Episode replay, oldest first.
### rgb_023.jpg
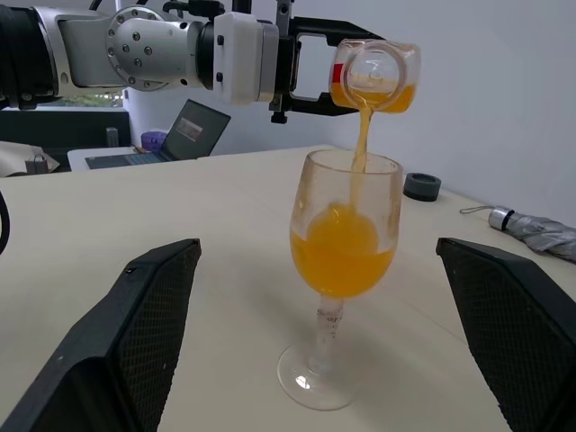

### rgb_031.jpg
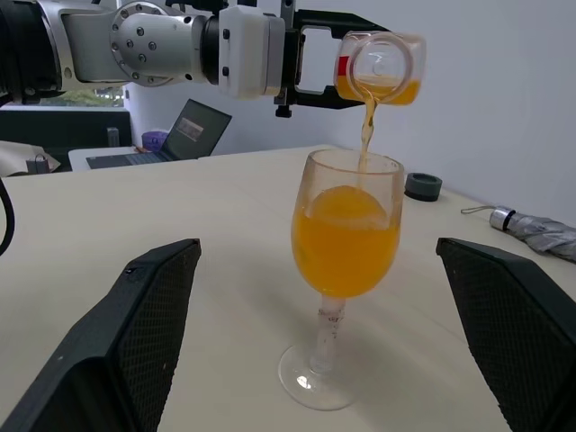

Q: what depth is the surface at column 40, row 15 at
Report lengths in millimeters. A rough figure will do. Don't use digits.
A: Two hundred forty-nine millimetres
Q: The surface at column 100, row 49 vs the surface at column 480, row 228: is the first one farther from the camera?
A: No
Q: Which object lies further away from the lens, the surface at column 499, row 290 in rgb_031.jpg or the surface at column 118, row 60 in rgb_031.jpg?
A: The surface at column 118, row 60 in rgb_031.jpg
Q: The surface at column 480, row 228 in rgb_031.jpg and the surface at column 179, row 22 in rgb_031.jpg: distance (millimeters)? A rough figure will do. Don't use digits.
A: Five hundred thirty-nine millimetres
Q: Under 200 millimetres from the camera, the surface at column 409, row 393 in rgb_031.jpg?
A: No
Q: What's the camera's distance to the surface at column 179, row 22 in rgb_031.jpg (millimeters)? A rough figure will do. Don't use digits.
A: Two hundred sixty-three millimetres
